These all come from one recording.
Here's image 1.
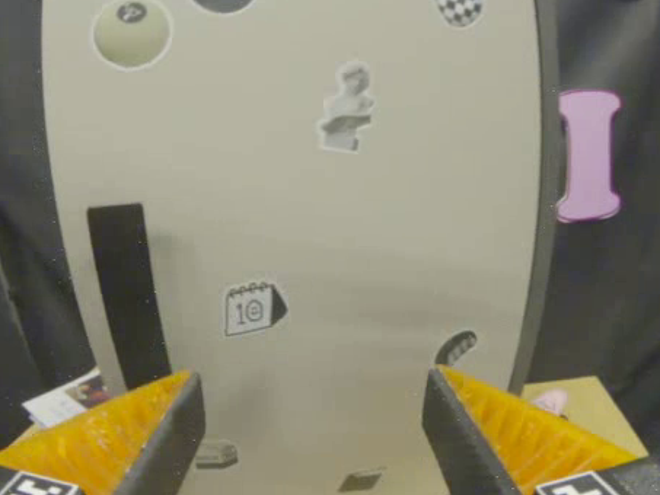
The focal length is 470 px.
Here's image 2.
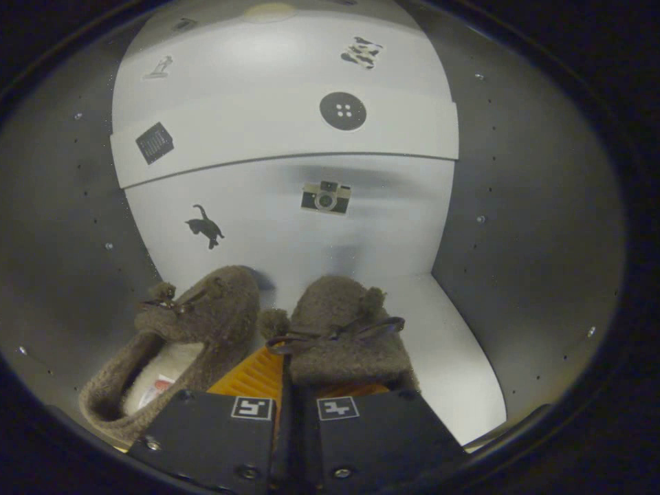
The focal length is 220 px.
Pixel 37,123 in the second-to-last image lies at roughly 80cm from the camera.
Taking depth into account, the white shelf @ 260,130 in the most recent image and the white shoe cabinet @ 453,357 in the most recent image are 27cm apart.
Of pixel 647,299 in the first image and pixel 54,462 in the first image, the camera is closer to pixel 54,462 in the first image.
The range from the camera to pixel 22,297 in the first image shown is 94cm.
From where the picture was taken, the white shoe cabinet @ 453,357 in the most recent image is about 14cm away.
